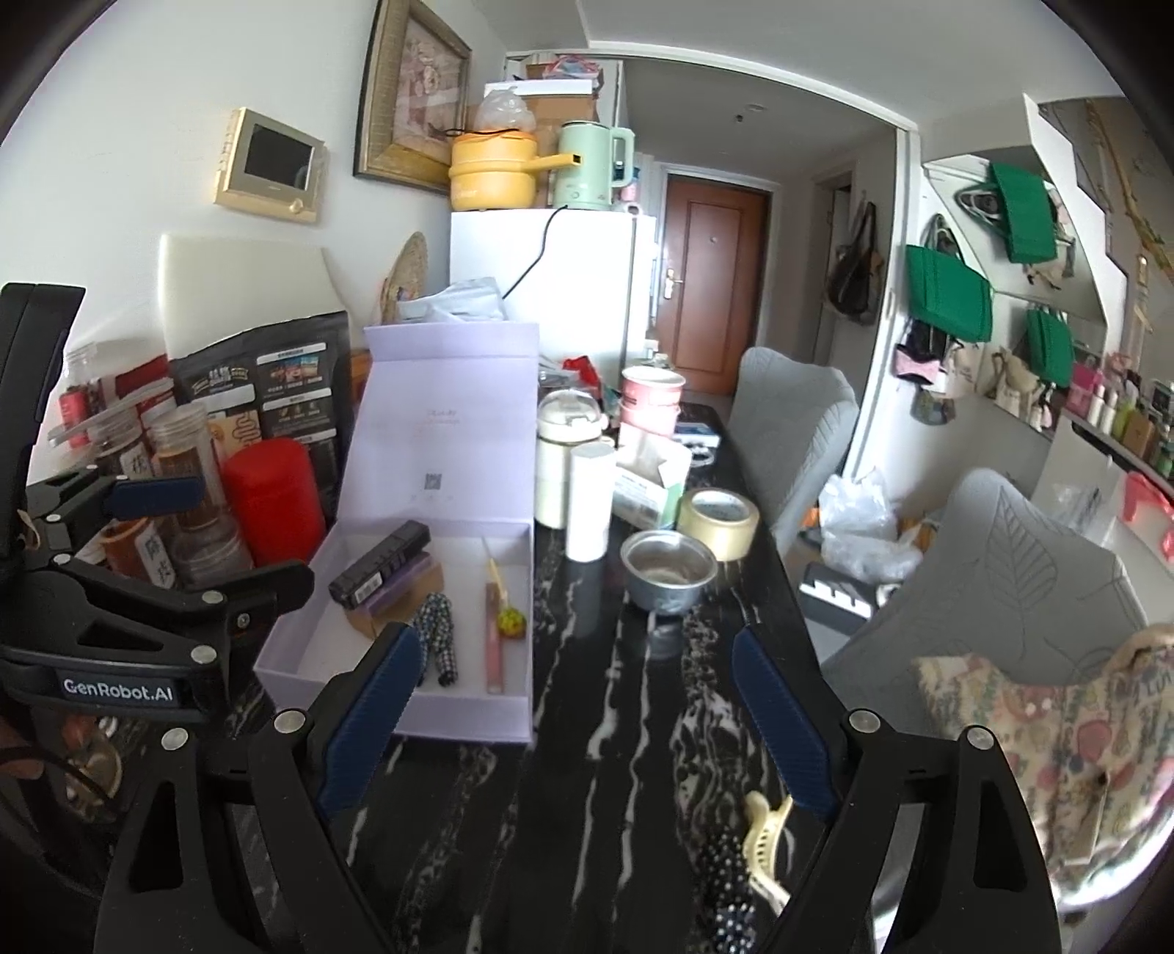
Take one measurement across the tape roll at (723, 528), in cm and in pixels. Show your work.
Real size: about 9.6 cm
Edge pixels: (680, 510), (753, 536)
Size in the image = sqrt((753 - 680)^2 + (536 - 510)^2) = 77 px
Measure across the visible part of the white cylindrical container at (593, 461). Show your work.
Real size: about 13.7 cm
Edge pixels: (588, 561), (593, 441)
Size in the image = sqrt((593 - 588)^2 + (561 - 441)^2) = 120 px
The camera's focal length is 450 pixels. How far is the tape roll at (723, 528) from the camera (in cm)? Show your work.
Distance = focal length * real size / size in the image = 450 * 9.6 / 77 = 56.1 cm
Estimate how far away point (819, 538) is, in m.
1.770
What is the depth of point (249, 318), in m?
0.472
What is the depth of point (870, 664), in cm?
45.7
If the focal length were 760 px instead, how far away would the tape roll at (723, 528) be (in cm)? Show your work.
Distance = focal length * real size / size in the image = 760 * 9.6 / 77 = 94.8 cm
